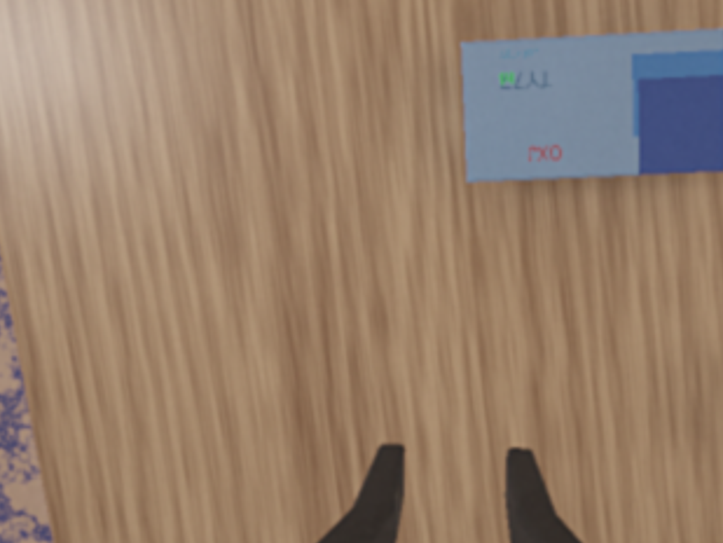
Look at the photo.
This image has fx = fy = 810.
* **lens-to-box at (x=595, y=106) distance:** 231 mm
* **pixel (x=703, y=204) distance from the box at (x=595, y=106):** 58 mm
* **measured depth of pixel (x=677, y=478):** 277 mm
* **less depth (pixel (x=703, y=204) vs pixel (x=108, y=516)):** pixel (x=703, y=204)
